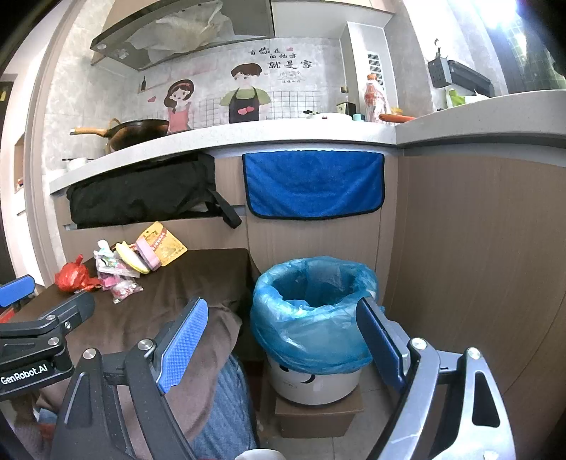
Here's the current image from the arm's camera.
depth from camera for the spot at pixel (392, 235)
Approximately 0.570 metres
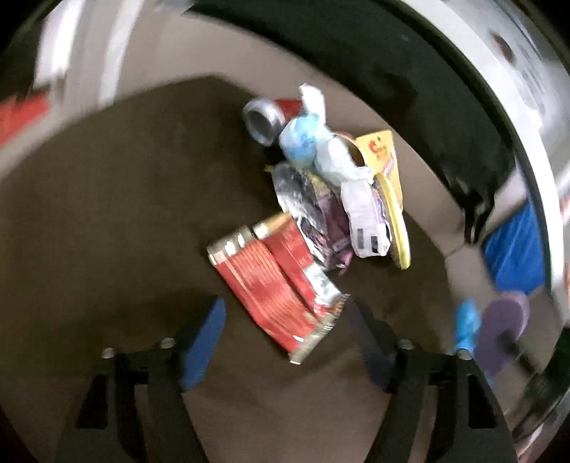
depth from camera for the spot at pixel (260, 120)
Approximately 0.205 metres
